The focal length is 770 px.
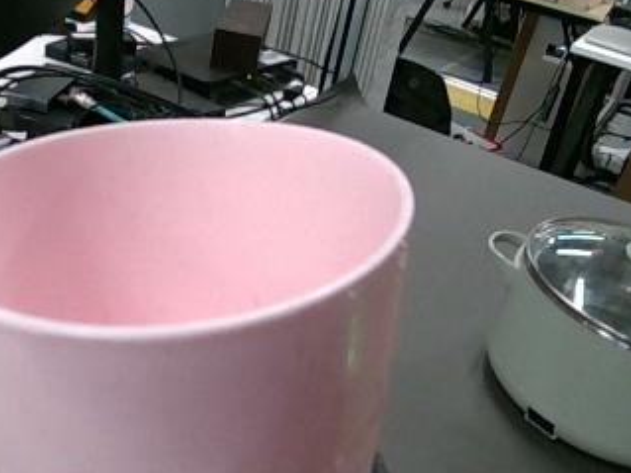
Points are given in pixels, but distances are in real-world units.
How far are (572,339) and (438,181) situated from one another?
540mm

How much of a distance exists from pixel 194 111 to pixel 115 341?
1112mm

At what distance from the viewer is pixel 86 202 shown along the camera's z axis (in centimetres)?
13.5

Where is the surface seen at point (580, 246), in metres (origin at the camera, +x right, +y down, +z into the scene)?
(0.254, 0.009, 0.763)

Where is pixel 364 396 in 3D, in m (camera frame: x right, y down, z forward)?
(0.006, 0.021, 0.101)

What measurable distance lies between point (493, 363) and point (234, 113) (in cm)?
62.0

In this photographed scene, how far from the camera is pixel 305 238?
0.464 feet

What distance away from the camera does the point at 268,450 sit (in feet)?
0.302

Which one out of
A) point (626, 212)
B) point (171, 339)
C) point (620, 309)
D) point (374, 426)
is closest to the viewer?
point (171, 339)

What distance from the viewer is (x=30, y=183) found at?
125mm

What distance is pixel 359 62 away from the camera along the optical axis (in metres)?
1.482

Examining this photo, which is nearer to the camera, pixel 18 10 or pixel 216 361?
pixel 216 361

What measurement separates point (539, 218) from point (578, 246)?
0.393 metres

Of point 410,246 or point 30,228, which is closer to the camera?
point 30,228

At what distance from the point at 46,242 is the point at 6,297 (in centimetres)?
1.3

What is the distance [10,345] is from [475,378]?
2.454 ft

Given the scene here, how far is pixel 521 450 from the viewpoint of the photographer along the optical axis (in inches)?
28.29

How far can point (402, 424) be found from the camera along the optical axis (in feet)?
2.345

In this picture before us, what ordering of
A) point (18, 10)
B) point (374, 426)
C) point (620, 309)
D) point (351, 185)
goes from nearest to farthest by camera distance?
point (374, 426)
point (351, 185)
point (620, 309)
point (18, 10)

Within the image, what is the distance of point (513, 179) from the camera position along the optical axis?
1261 millimetres

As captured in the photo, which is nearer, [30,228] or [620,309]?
[30,228]

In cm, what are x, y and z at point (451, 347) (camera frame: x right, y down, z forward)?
(14.3, 11.7, 83.1)

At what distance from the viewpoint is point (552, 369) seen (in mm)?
706
